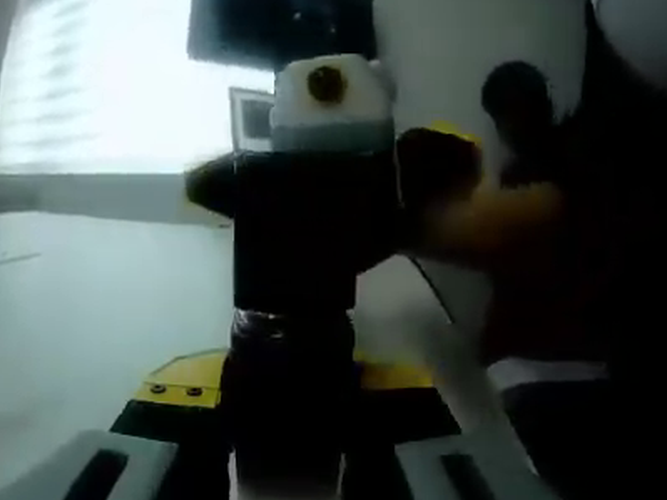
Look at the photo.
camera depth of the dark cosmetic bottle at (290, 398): 0.096 metres
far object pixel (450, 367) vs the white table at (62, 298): the white table at (62, 298)
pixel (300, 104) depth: 0.201 metres
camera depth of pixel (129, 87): 1.244 metres
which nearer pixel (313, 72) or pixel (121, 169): pixel (313, 72)
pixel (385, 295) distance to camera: 0.399 metres
